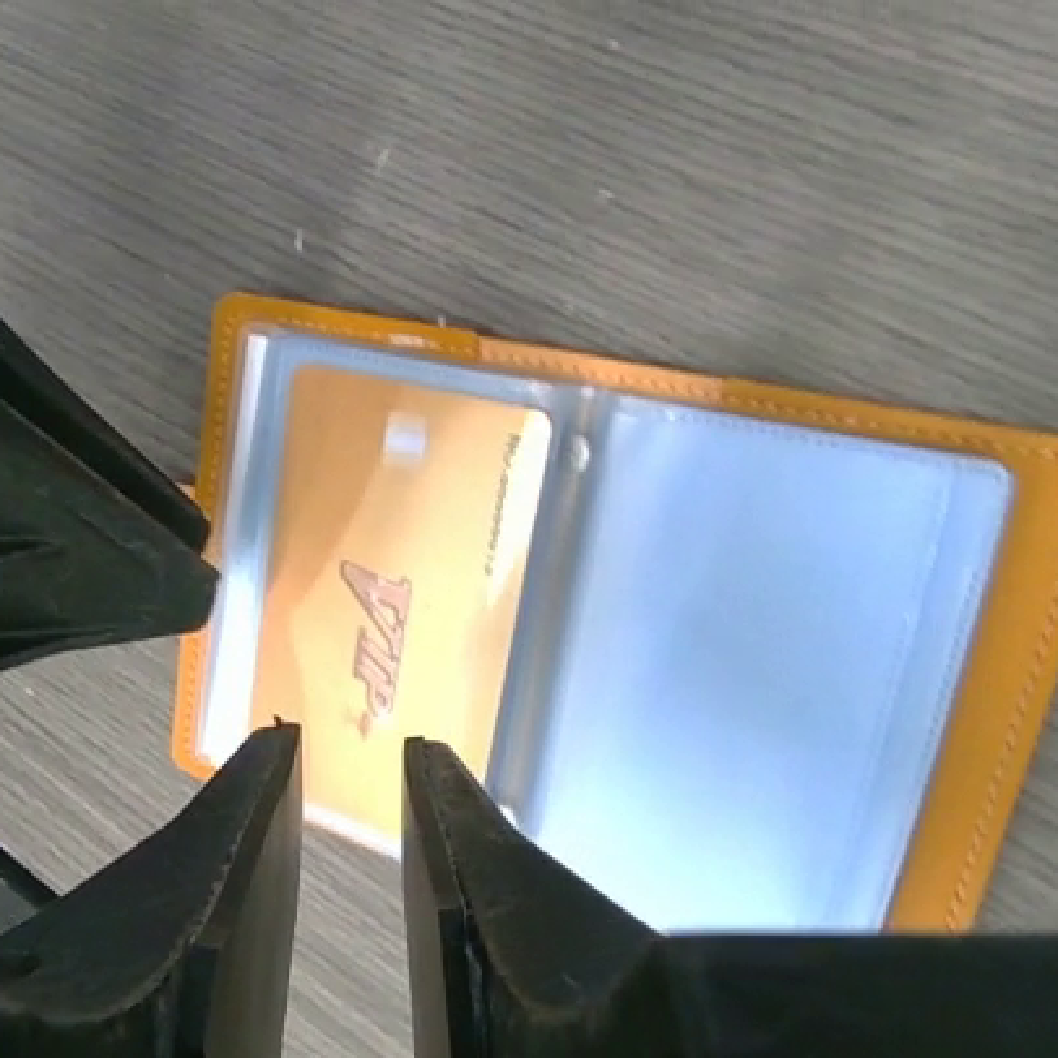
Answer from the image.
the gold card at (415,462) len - 85 millimeters.
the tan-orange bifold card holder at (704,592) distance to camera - 187 millimeters.
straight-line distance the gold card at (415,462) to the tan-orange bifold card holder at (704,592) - 56 millimeters.
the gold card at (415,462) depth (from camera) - 203 millimeters.
